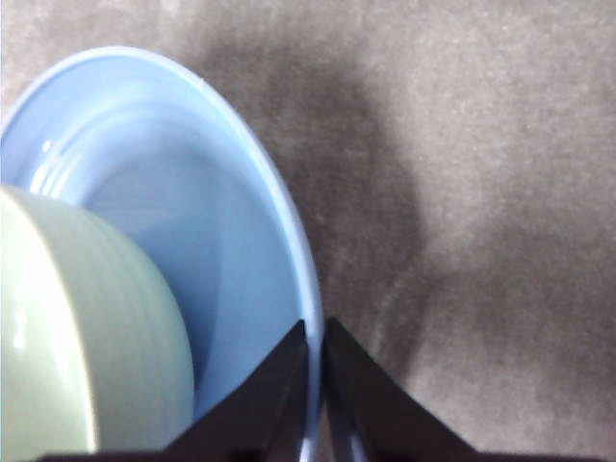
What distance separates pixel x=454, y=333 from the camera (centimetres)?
12.8 centimetres

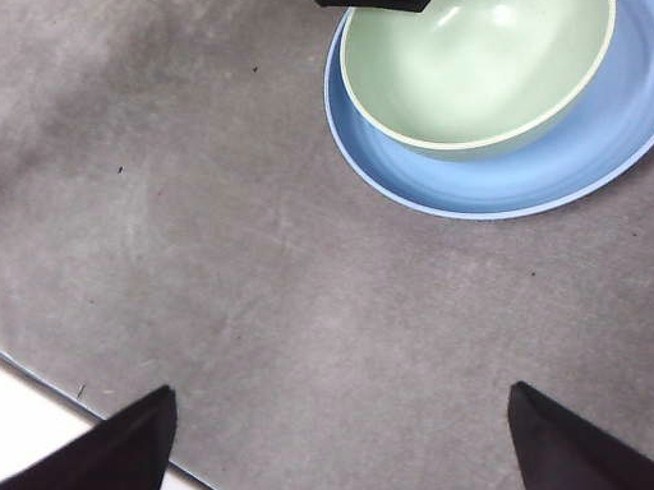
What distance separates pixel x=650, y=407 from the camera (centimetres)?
26.1 centimetres

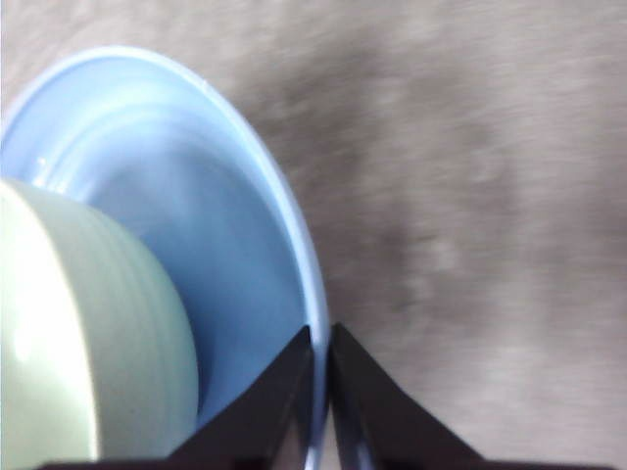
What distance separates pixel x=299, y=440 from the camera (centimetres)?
9.3 centimetres

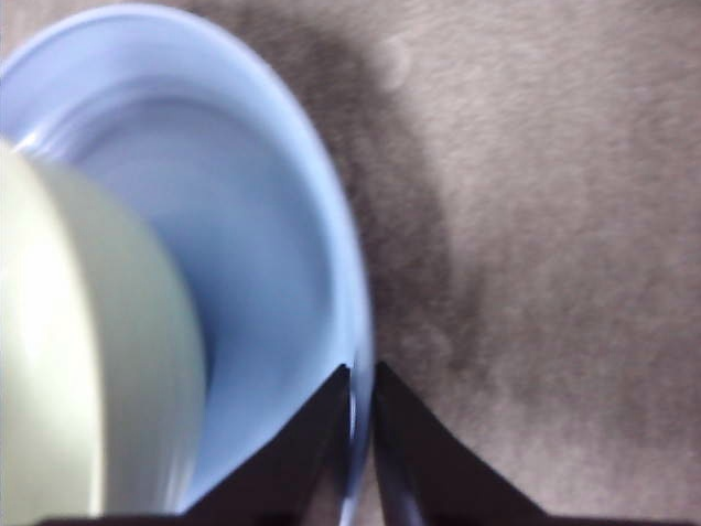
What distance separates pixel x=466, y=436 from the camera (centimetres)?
12.6 centimetres

